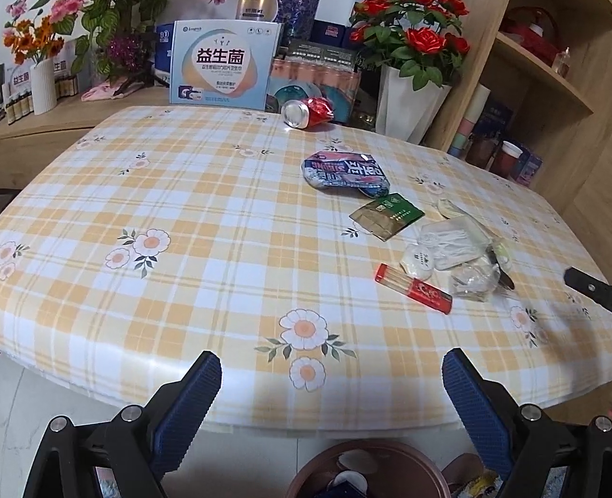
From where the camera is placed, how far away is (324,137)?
1.742ft

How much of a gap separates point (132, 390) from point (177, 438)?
149 mm

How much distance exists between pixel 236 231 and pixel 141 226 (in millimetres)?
105

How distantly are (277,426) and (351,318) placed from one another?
0.109 meters

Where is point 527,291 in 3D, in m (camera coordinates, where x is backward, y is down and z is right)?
(-0.320, 0.054, 0.303)

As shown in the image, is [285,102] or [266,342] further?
[285,102]

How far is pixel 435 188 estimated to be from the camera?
47.4 centimetres

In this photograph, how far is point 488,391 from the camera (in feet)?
0.231

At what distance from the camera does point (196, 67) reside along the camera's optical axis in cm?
60.2

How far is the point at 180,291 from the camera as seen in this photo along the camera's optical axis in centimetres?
23.1

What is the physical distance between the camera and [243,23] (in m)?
0.529

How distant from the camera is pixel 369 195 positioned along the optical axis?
0.389 m

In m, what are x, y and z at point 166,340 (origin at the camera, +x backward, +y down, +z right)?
(-0.196, 0.067, -0.106)

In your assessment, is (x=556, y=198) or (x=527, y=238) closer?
(x=527, y=238)

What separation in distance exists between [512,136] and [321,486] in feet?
3.798

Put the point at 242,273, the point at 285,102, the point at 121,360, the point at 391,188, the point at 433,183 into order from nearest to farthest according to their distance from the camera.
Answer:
the point at 121,360
the point at 242,273
the point at 391,188
the point at 433,183
the point at 285,102

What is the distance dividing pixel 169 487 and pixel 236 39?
100.6 cm

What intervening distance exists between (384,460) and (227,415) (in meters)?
0.391

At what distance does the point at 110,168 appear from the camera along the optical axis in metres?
0.351

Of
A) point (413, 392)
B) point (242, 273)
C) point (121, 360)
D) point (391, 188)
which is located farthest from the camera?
point (391, 188)

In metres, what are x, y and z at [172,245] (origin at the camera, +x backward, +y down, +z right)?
(-0.266, -0.005, -0.130)

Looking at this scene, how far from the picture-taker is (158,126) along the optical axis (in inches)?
18.39

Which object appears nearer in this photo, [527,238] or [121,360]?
[121,360]
